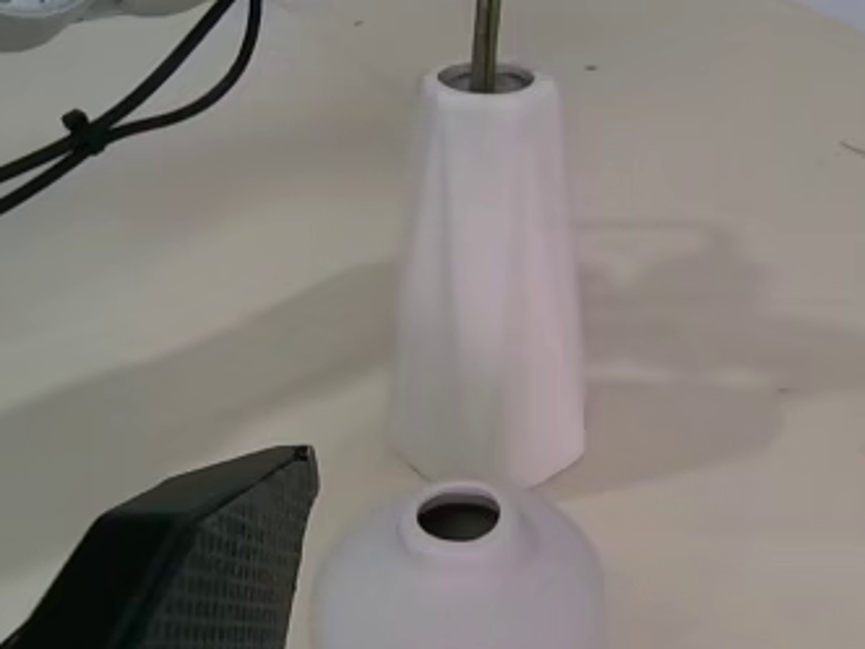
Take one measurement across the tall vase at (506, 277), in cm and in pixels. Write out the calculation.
Actual size ≈ 5.7 cm
Edges: (405, 277), (577, 277)
Size in pixels = 577 - 405 = 172 px
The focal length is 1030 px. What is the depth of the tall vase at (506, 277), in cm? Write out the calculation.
Depth = focal length × actual size / size in pixels = 1030 × 5.7 / 172 = 34.1 cm
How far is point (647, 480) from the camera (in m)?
0.393
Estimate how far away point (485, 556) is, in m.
0.228
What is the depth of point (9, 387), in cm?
40.6
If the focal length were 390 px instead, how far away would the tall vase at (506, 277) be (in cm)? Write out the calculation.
Depth = focal length × actual size / size in pixels = 390 × 5.7 / 172 = 12.9 cm
